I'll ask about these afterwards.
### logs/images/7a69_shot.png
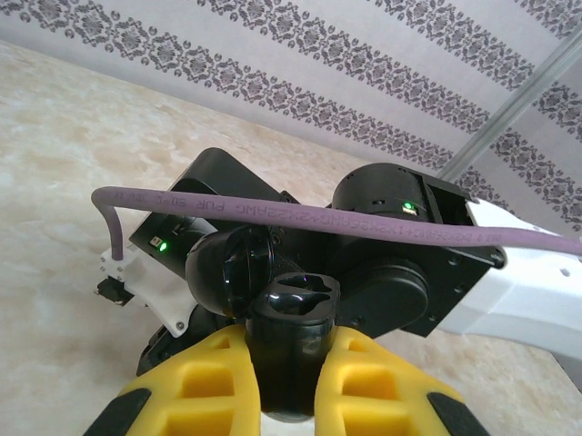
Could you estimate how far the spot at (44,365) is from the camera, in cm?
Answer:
29.2 centimeters or so.
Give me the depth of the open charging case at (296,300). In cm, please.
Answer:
8.9 centimeters, roughly.
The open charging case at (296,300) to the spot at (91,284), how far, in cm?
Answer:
approx 33.6 centimeters
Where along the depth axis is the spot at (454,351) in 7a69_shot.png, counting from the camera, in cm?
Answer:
It's about 56.1 centimeters away.
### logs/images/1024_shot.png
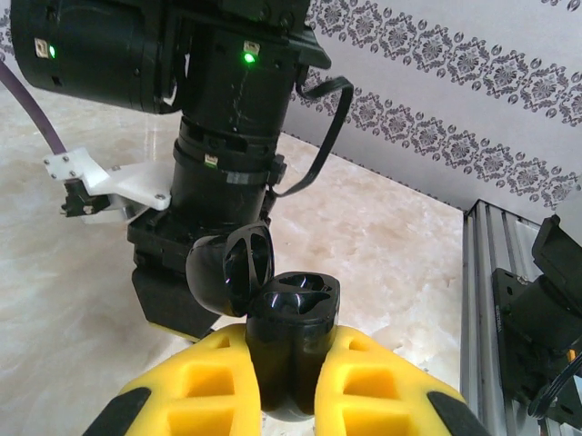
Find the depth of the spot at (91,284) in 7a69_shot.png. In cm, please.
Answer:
Its depth is about 35.7 centimeters.
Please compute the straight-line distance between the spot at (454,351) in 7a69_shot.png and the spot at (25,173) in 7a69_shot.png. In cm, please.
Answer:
Straight line: 64.3 centimeters.
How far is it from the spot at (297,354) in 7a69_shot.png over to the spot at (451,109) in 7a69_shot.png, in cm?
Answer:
Close to 97.1 centimeters.
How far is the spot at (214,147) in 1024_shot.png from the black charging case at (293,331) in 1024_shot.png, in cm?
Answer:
Best guess: 13.4 centimeters.
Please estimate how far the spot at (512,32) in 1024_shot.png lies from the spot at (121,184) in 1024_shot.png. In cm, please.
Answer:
I get 59.5 centimeters.
